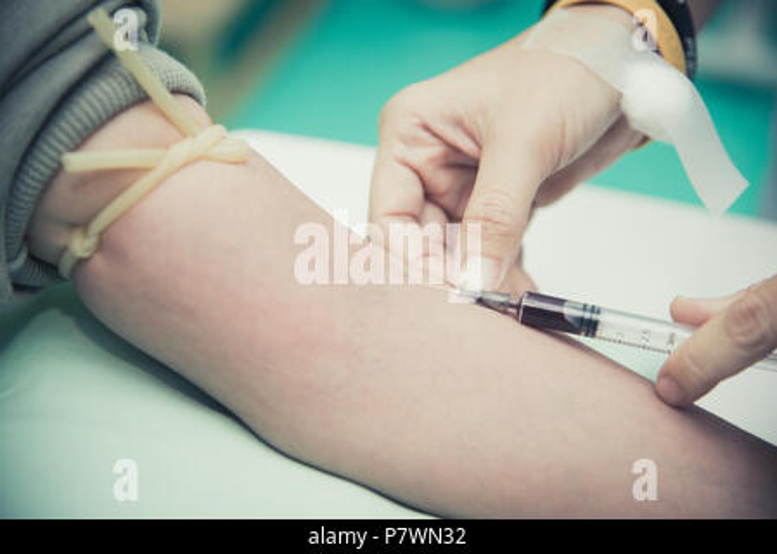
Is the distance from the camera to the syringe barrel at (x=599, y=322) greater than the distance to the yellow rubber tourniquet at (x=141, y=158)? Write 1 for yes and 0 for no.
1
Find the difference in distance from the camera, point (x=445, y=180) versus point (x=6, y=373). Answer in millimetres. A rough figure will do.
~125 millimeters.
Find the depth of point (x=225, y=314). Answer in millimetres. A rough figure will do.
~315 millimeters.
Where along the depth axis is point (x=516, y=447), counting from the camera? Answer in millimetres. A rough figure will do.
~317 millimeters.
how far away is the syringe barrel at (x=599, y=322) from the yellow rubber tourniquet at (x=141, y=158)
Answer in millimetres. A rough figure will do.
~190 millimeters.
what's the real distance point (x=445, y=180) to point (x=6, y=373)
Answer in millimetres. A rough figure will do.
~243 millimeters.
